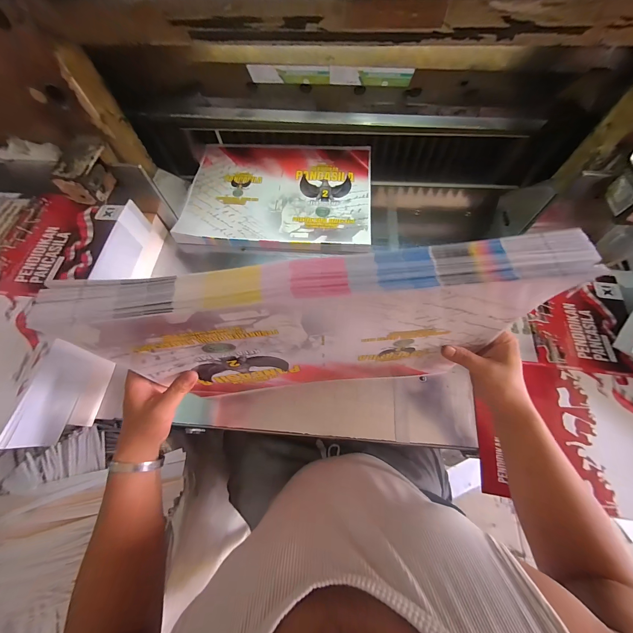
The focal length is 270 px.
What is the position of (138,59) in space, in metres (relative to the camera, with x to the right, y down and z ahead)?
(-0.302, -0.435, 0.464)

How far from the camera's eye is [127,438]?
0.342m

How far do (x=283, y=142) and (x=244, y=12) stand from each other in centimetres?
43.3

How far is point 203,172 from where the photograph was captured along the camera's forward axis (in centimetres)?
68.5

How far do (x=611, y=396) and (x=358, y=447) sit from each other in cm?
43.1

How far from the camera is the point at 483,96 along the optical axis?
480 millimetres

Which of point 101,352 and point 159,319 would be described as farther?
point 101,352

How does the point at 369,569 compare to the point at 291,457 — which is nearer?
the point at 369,569

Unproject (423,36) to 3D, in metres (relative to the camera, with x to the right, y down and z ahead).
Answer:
(0.135, -0.353, 0.347)

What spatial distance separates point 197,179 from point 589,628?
86.7cm

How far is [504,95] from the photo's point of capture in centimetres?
47.8

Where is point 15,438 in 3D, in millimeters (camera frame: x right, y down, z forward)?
(-391, 159, 356)

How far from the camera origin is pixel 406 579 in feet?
0.654

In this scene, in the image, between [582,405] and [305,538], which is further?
[582,405]

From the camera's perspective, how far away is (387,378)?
496 millimetres

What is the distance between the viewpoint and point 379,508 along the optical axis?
280 mm

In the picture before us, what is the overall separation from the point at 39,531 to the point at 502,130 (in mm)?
1130

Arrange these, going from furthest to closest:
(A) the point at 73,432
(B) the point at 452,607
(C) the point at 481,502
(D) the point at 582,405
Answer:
(C) the point at 481,502, (A) the point at 73,432, (D) the point at 582,405, (B) the point at 452,607

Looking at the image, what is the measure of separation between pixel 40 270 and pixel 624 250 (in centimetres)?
103.5

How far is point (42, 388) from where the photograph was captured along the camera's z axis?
0.386m

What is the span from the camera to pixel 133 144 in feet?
1.767

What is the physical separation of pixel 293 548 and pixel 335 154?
0.780 meters

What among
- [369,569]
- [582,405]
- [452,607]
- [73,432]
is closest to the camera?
[452,607]
